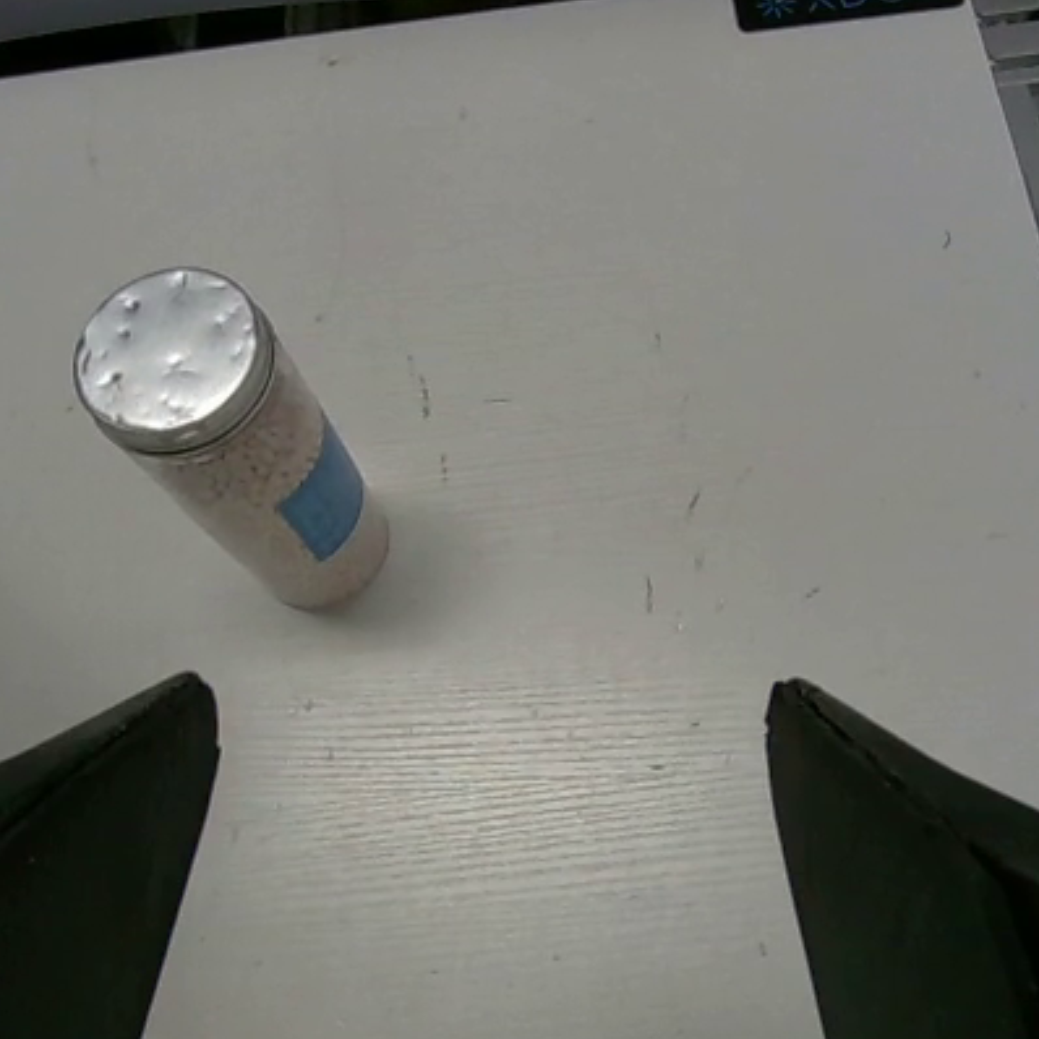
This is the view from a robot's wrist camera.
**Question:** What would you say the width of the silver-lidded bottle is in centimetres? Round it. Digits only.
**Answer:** 5

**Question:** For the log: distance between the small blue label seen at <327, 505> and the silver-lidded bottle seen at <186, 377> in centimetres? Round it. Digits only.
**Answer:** 8

